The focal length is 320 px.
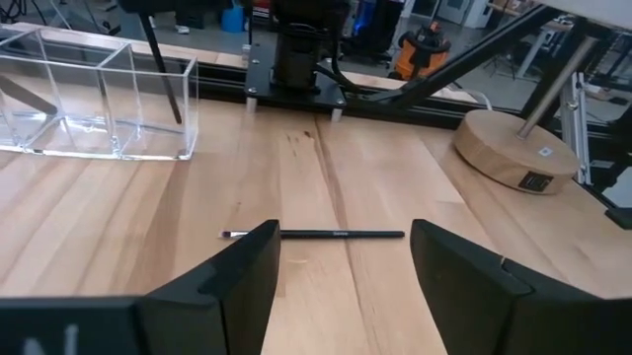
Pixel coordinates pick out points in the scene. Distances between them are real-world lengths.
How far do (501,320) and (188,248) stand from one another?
19.3cm

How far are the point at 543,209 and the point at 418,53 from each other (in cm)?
298.8

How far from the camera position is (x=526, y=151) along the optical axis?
14.26 inches

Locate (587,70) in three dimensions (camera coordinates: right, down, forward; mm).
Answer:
(349, -143, 412)

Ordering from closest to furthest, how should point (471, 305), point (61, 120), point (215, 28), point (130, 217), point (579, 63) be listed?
point (471, 305)
point (130, 217)
point (61, 120)
point (579, 63)
point (215, 28)

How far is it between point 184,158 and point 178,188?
42 millimetres

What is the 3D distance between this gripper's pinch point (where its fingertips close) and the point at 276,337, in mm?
100

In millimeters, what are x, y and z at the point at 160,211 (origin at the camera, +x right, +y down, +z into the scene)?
(-115, 23, 232)

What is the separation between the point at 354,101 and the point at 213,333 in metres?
0.384

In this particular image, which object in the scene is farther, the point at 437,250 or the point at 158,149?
the point at 158,149

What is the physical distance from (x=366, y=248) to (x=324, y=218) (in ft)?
0.136

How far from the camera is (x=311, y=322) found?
18.6 cm

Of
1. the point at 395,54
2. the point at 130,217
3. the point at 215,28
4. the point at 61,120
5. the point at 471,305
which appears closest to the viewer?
the point at 471,305

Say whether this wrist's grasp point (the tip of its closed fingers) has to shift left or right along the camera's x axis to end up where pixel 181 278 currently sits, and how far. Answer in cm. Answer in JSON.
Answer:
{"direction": "left", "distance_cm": 3.9}

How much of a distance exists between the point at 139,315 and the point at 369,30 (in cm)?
367.4

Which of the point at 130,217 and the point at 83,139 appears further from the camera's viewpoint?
the point at 83,139

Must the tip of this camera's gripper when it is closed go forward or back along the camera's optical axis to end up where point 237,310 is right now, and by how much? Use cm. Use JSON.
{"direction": "back", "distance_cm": 4.3}

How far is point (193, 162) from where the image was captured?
28.5 cm

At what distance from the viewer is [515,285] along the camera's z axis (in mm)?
62

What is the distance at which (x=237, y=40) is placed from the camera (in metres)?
2.851

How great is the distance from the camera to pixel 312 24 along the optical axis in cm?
35.0

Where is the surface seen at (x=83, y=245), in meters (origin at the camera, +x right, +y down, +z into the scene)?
(-0.147, 0.040, 0.198)

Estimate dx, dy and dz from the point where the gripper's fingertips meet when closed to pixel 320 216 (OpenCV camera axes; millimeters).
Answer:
(-9, 10, 151)

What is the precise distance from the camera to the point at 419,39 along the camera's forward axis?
117.51 inches

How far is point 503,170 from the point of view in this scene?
35.1 cm

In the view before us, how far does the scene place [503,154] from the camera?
13.70 inches
